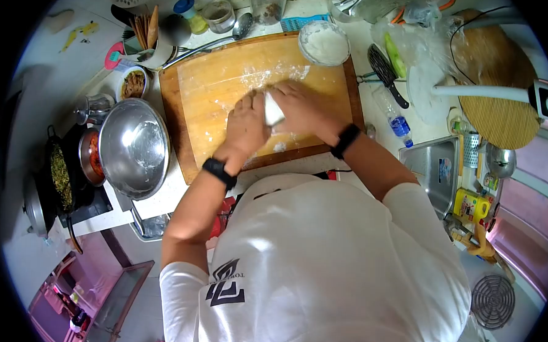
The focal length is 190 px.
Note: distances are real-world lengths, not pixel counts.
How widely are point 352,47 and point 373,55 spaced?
0.07m

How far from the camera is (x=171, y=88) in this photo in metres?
0.46

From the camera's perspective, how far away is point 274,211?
0.841 ft

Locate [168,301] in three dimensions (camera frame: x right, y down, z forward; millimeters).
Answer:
(-149, 177, 184)

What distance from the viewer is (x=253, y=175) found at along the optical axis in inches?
22.48

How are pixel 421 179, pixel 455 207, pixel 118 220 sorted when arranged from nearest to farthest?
pixel 118 220
pixel 455 207
pixel 421 179

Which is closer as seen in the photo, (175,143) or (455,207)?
(175,143)

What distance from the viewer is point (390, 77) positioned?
0.49 metres

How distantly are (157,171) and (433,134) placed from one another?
1.06m

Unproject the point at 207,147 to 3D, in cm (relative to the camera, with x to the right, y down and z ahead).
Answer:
(-18.2, -6.4, 49.4)

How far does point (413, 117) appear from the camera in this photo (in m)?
0.54

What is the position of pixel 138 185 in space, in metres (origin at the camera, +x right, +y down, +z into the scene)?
(-0.461, 0.041, 0.520)

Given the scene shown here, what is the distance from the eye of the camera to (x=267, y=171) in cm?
57.6

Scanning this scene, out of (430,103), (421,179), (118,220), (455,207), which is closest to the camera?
(430,103)

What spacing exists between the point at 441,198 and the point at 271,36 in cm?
113.4

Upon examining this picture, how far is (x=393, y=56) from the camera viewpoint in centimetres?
44.3

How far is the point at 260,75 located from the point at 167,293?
50.9 cm

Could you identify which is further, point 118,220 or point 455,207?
point 455,207

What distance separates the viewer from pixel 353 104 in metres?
0.49

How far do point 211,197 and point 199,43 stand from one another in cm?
47.3

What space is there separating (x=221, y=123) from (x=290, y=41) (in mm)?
305

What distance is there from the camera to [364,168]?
0.32m
